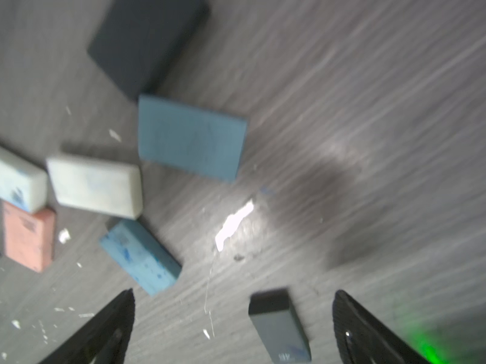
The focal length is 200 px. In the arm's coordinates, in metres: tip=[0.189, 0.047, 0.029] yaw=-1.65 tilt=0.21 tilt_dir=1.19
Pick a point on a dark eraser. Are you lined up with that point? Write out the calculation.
Dark eraser: pixel (272, 312)
Where the gripper would land: (246, 263)
Error right in the image ≈ 0.016 m
Error up in the image ≈ -0.025 m
Image right, in the arm's axes = (cos(yaw), sin(yaw)) = (cos(-1.65), sin(-1.65)) = (-0.079, -0.997)
Image up, in the arm's axes = (-sin(yaw), cos(yaw)) = (0.997, -0.079)
Move = error right × image right + error up × image up = 0.016 × (-0.079, -0.997) + (-0.025) × (0.997, -0.079) = (-0.026, -0.014) m
Target = tip + move = (0.189, 0.047) + (-0.026, -0.014) = (0.163, 0.033) m
Distance to move = √((-0.026)² + (-0.014)²) = 0.030 m
Lined up (within 0.02 m)? 0.030 ≥ 0.02, so no
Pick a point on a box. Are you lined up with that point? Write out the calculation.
Box: pixel (29, 230)
Where the gripper would land: (246, 263)
Error right in the image ≈ -0.132 m
Error up in the image ≈ 0.010 m
Image right, in the arm's axes = (cos(yaw), sin(yaw)) = (cos(-1.65), sin(-1.65)) = (-0.079, -0.997)
Image up, in the arm's axes = (-sin(yaw), cos(yaw)) = (0.997, -0.079)
Move = error right × image right + error up × image up = -0.132 × (-0.079, -0.997) + 0.010 × (0.997, -0.079) = (0.020, 0.131) m
Target = tip + move = (0.189, 0.047) + (0.020, 0.131) = (0.209, 0.178) m
Distance to move = √(0.020² + 0.131²) = 0.133 m
Lined up (within 0.02 m)? 0.133 ≥ 0.02, so no
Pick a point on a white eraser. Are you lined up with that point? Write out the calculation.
White eraser: pixel (96, 185)
Where the gripper would land: (246, 263)
Error right in the image ≈ -0.077 m
Error up in the image ≈ 0.042 m
Image right, in the arm's axes = (cos(yaw), sin(yaw)) = (cos(-1.65), sin(-1.65)) = (-0.079, -0.997)
Image up, in the arm's axes = (-sin(yaw), cos(yaw)) = (0.997, -0.079)
Move = error right × image right + error up × image up = -0.077 × (-0.079, -0.997) + 0.042 × (0.997, -0.079) = (0.048, 0.073) m
Target = tip + move = (0.189, 0.047) + (0.048, 0.073) = (0.237, 0.120) m
Distance to move = √(0.048² + 0.073²) = 0.087 m
Lined up (within 0.02 m)? 0.087 ≥ 0.02, so no
